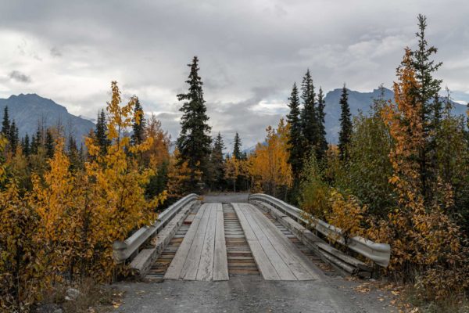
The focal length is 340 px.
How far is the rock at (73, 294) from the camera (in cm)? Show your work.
Endpoints: (65, 294), (80, 294)
Real span ≈ 20.4 cm
Span in the image = 80 - 65 = 15 px
Distance from the camera = focal length * real span / span in the image = 340 * 20.4 / 15 = 462.4 cm
